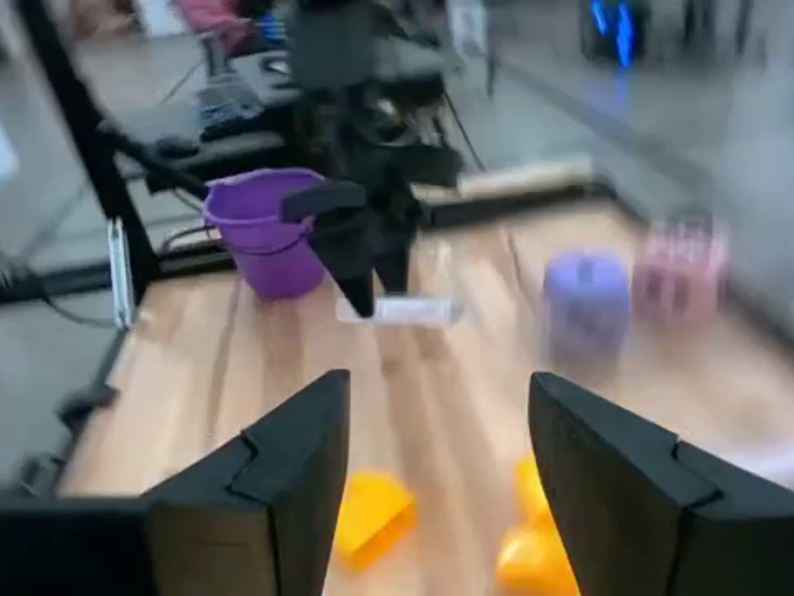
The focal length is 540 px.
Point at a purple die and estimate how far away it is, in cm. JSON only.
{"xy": [586, 278], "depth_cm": 53.8}
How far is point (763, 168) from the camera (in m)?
2.782
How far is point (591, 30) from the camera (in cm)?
472.4
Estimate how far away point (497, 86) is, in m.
4.622
